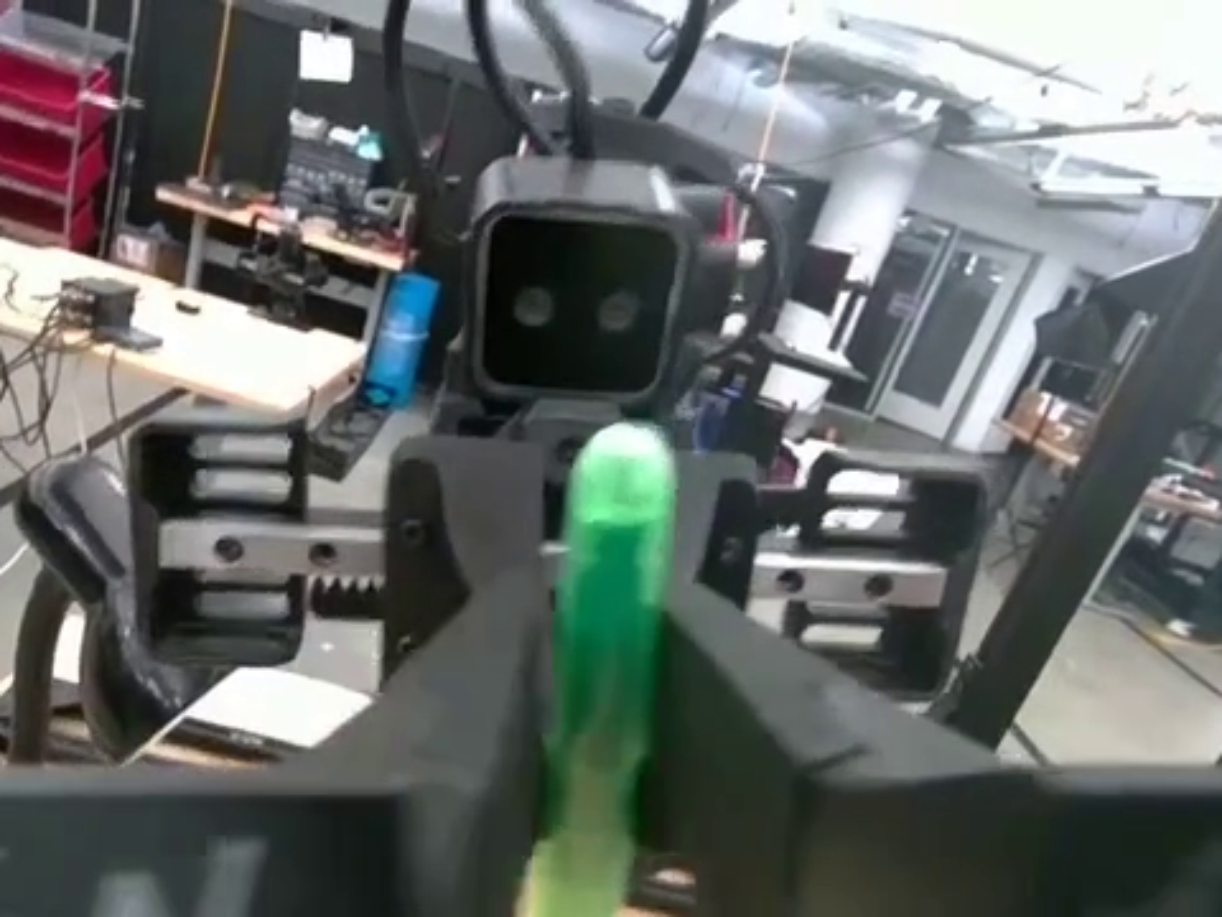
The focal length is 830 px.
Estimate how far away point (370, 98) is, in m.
4.296
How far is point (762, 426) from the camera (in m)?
3.926
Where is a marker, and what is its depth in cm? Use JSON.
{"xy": [607, 640], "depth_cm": 8.8}
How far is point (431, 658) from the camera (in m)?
0.077
